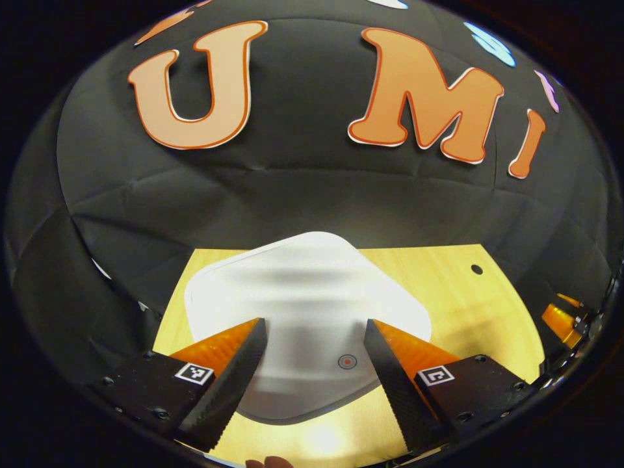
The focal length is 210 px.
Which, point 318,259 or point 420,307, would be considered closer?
point 420,307

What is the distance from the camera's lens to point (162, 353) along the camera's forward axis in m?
0.329

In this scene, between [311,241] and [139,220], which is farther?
[139,220]

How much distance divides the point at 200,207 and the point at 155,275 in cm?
39.9

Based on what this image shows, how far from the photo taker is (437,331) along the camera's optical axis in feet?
1.421

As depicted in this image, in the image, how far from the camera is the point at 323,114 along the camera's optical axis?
31.6cm

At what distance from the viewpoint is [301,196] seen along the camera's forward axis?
479 mm

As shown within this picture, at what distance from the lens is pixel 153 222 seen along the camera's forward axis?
0.471 metres

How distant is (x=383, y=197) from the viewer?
486 mm

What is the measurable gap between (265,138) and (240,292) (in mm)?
313

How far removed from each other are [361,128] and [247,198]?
31.0cm

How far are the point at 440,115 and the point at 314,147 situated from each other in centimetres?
27.8

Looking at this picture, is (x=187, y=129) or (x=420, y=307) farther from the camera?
(x=187, y=129)

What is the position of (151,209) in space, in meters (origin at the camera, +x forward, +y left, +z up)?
(0.436, 0.431, 0.079)

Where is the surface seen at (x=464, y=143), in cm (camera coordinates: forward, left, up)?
(34.4, -35.0, 24.0)

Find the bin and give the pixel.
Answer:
(308,312)

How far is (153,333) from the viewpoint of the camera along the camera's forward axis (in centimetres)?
60.2

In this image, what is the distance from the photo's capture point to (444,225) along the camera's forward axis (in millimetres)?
591
